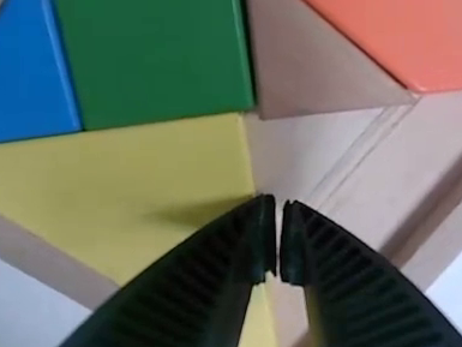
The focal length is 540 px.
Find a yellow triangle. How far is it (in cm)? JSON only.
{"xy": [111, 193], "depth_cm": 12.3}
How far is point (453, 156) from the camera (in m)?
0.13
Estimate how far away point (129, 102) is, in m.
0.12
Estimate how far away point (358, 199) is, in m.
0.13
